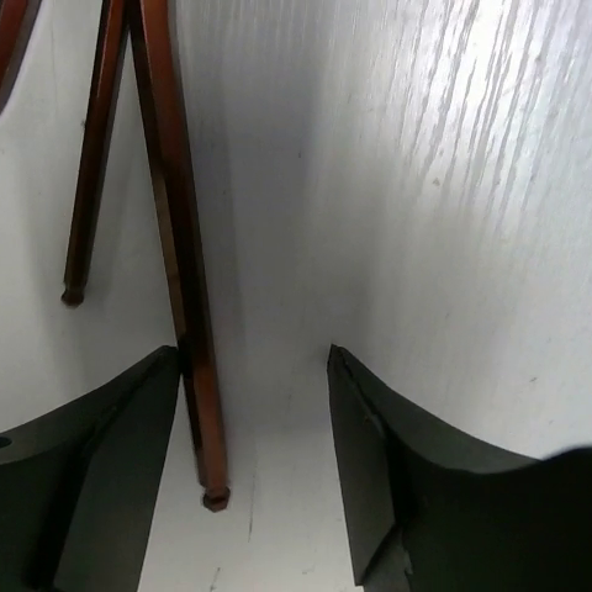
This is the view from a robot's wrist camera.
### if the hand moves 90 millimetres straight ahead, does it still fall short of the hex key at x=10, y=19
no

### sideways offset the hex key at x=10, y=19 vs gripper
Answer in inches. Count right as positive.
-2.3

